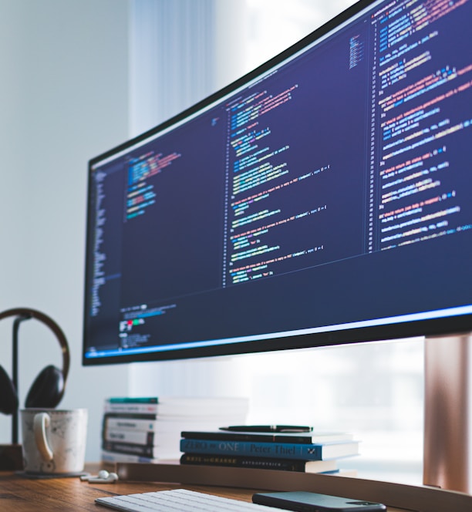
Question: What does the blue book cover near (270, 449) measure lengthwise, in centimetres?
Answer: 22.1 cm

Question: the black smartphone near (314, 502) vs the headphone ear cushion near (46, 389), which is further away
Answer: The headphone ear cushion

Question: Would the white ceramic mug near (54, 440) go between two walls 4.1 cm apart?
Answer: No

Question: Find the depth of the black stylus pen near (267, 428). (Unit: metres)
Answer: 1.323 m

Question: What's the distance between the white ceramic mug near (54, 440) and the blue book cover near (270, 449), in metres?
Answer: 0.358 m

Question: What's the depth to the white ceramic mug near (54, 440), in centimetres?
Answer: 148.2 cm

